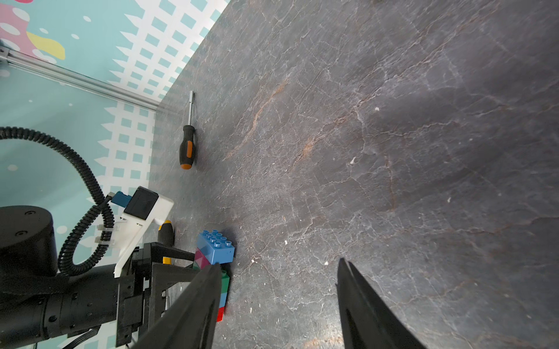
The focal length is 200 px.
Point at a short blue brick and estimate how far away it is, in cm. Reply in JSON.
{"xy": [214, 245], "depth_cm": 28.0}
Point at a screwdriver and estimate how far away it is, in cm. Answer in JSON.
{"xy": [187, 146], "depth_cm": 43.0}
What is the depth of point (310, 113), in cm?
22.9
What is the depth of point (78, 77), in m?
0.642
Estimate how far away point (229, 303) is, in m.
0.280
